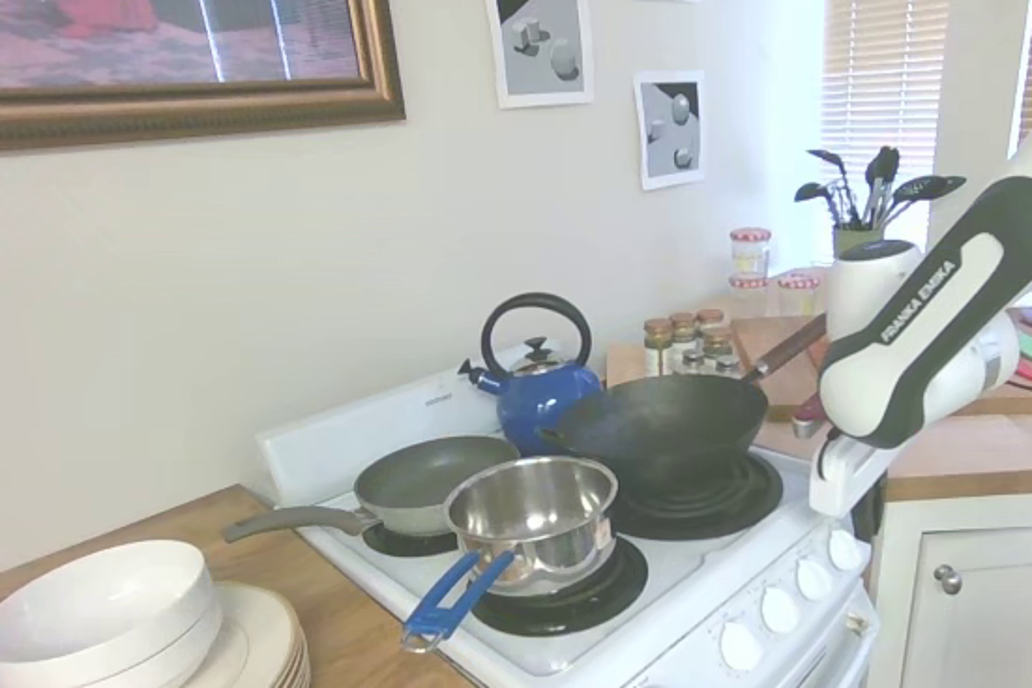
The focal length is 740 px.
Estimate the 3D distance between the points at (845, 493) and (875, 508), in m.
0.113
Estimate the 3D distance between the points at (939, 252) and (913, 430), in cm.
14.8
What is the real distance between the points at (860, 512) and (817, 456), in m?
0.142
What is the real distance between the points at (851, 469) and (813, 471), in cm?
3.5
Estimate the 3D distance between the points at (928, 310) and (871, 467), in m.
0.279
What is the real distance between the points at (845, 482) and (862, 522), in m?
0.135
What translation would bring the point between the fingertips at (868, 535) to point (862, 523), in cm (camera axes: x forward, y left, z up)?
-1.8, 1.3, 1.6
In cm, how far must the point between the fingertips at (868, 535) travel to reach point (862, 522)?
3.1
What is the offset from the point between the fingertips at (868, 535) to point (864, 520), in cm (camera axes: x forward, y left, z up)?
-2.5, 1.3, 2.1
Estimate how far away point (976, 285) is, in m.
0.485
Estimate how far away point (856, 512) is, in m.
0.825
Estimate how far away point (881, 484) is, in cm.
80.9
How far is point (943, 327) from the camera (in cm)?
51.4
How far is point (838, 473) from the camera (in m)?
0.710
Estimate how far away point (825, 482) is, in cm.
72.3
